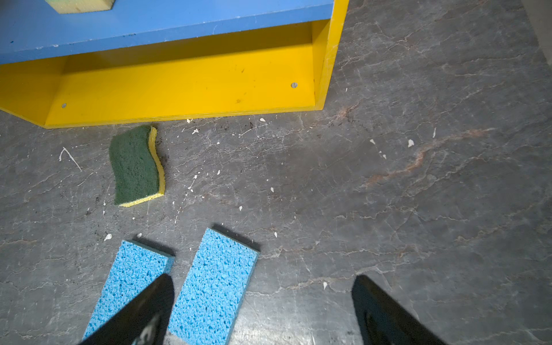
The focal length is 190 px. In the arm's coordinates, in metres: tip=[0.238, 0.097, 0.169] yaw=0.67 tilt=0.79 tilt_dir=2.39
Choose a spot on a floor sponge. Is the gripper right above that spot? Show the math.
Floor sponge: at (136, 167)
Spot straight below the gripper: (285, 257)
Gap right in the picture: about -0.216 m
Gap up in the picture: about 0.115 m
Picture right, in the arm's axes = (cos(yaw), sin(yaw)) = (cos(0.67), sin(0.67)) = (0.784, 0.621)
Picture up, in the arm's axes = (-sin(yaw), cos(yaw)) = (-0.621, 0.784)
Move = gap right * picture right + gap up * picture up = -0.216 * (0.784, 0.621) + 0.115 * (-0.621, 0.784) = (-0.241, -0.044) m
Goal = tip + move = (0.238, 0.097) + (-0.241, -0.044) = (-0.003, 0.053) m
Distance to move = sqrt((-0.241)^2 + (-0.044)^2) = 0.245 m
Lined up (within 0.02 m)? 0.245 >= 0.02, so no
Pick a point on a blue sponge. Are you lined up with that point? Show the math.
Blue sponge: at (210, 300)
Spot straight below the gripper: (285, 257)
Gap right in the picture: about -0.092 m
Gap up in the picture: about -0.046 m
Picture right, in the arm's axes = (cos(yaw), sin(yaw)) = (cos(0.67), sin(0.67)) = (0.784, 0.621)
Picture up, in the arm's axes = (-sin(yaw), cos(yaw)) = (-0.621, 0.784)
Move = gap right * picture right + gap up * picture up = -0.092 * (0.784, 0.621) + (-0.046) * (-0.621, 0.784) = (-0.044, -0.093) m
Goal = tip + move = (0.238, 0.097) + (-0.044, -0.093) = (0.194, 0.004) m
Distance to move = sqrt((-0.044)^2 + (-0.093)^2) = 0.103 m
Lined up (within 0.02 m)? 0.103 >= 0.02, so no
